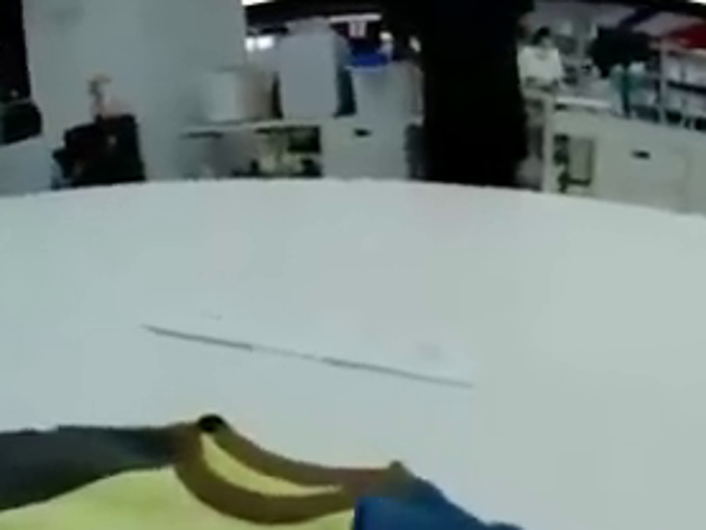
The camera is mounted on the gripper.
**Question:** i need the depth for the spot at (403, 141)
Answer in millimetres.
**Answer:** I'd estimate 2297 mm.

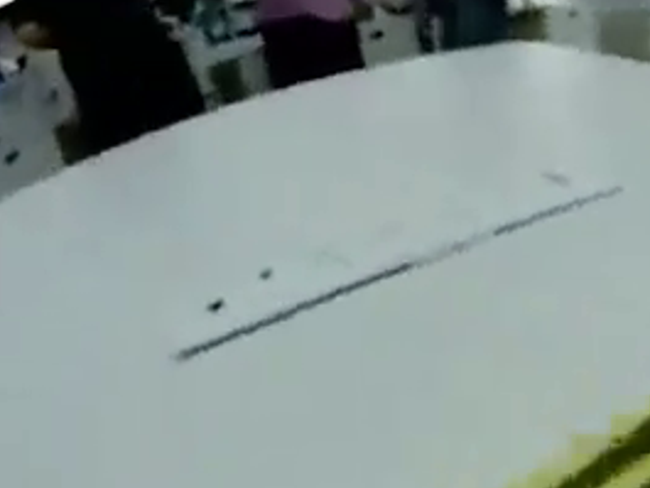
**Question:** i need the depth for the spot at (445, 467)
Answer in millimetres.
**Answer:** I'd estimate 151 mm.

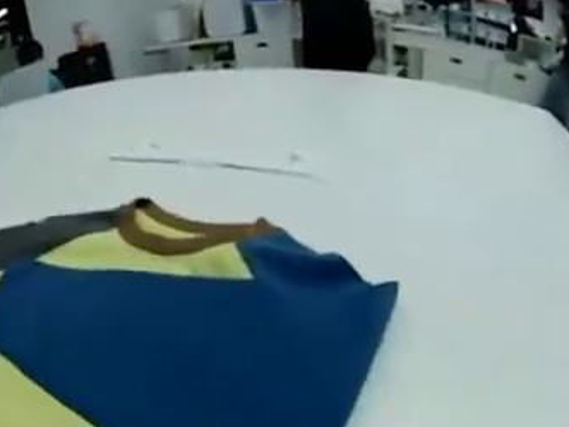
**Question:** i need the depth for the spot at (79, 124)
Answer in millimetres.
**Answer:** I'd estimate 638 mm.

